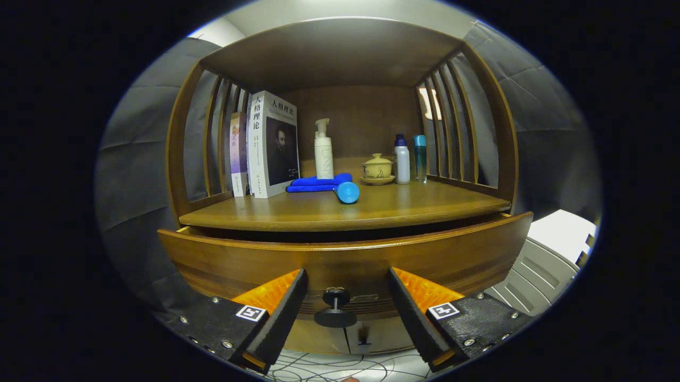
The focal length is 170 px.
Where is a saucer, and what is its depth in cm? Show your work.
Pixel: (374, 181)
Endpoints: (362, 181), (393, 179)
Span in pixels = √((393 - 362)² + (181 - 179)²) = 31 px
Actual span ≈ 7.3 cm
Distance from the camera = focal length · actual span / span in pixels = 170 · 7.3 / 31 = 40.0 cm
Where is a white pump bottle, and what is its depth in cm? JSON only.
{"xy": [322, 141], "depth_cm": 39.5}
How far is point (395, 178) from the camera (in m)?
0.414
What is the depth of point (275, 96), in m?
0.314
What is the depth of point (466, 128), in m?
0.258
